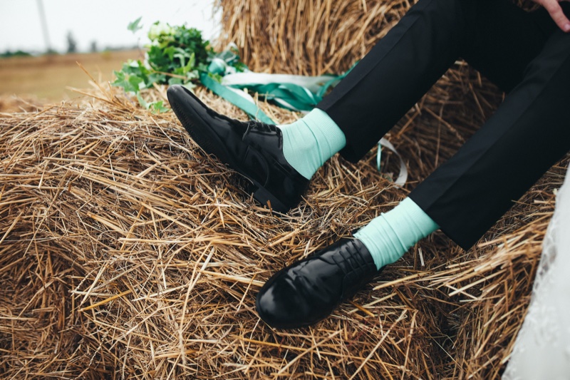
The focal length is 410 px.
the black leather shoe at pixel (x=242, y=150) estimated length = 28.7 centimetres
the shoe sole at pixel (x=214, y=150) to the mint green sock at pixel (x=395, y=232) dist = 32.5 centimetres
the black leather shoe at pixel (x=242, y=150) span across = 9.0 centimetres
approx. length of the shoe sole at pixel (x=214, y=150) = 27.3 centimetres
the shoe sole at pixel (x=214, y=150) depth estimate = 70.2 centimetres
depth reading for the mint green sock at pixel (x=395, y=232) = 64.1 centimetres
